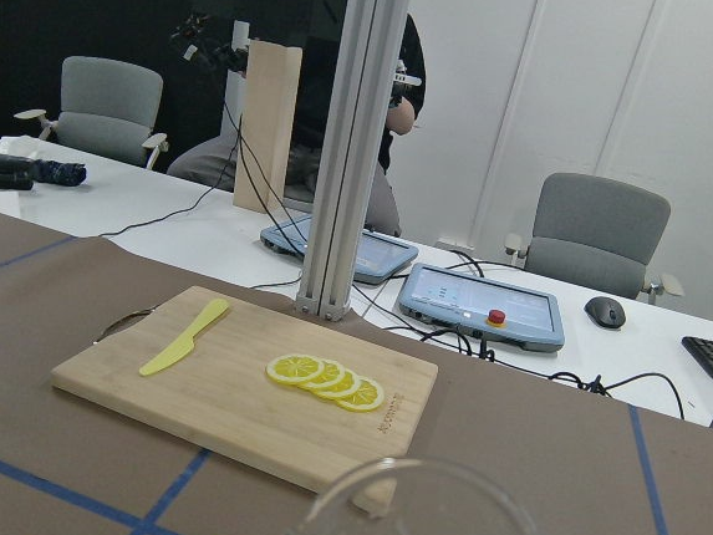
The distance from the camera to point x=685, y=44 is 2.19 m.
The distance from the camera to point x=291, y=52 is 1.32 m.
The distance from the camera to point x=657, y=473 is 0.59 m.
